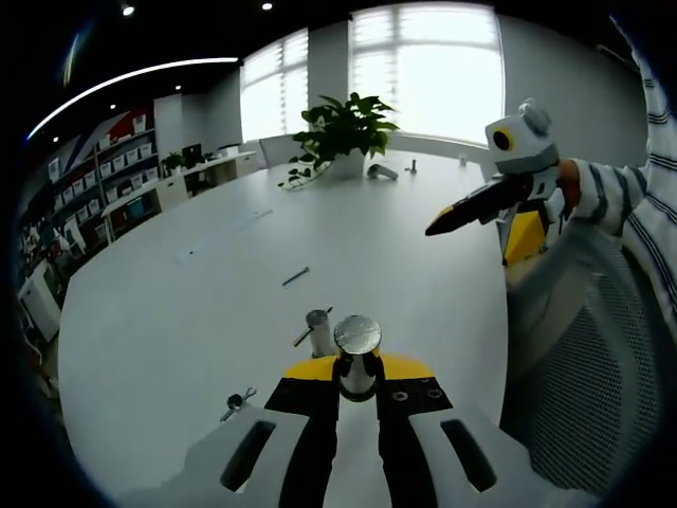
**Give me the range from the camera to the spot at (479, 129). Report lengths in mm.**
1753 mm

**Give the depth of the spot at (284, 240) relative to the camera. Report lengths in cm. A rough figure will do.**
43 cm

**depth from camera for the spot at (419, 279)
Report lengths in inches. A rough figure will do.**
13 in

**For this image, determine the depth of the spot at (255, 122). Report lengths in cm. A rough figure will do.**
310 cm

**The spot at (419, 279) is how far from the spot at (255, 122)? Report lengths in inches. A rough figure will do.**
161 in

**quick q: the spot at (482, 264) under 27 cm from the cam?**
No

